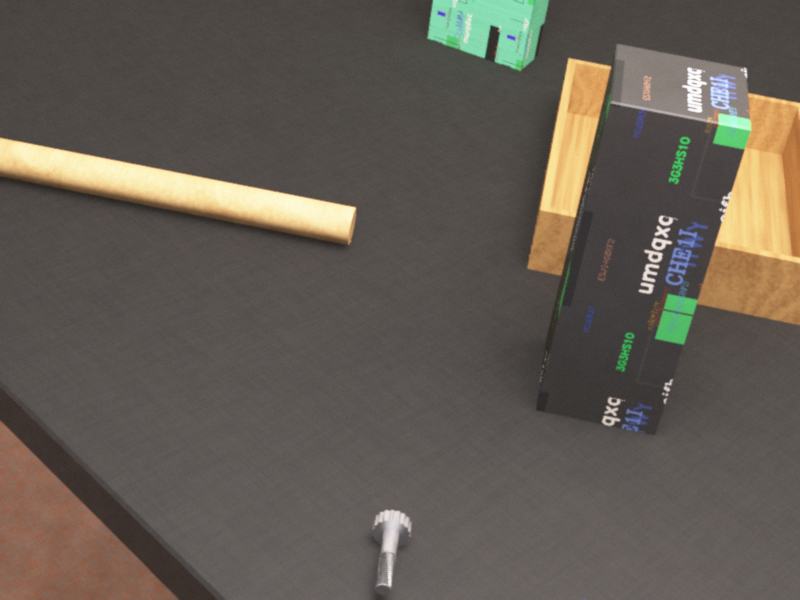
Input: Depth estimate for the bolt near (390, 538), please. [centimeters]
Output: 67.1
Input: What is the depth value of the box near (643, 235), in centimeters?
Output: 70.8
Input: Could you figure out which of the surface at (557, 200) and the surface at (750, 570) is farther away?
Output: surface at (557, 200)
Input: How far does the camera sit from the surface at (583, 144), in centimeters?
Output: 104.5
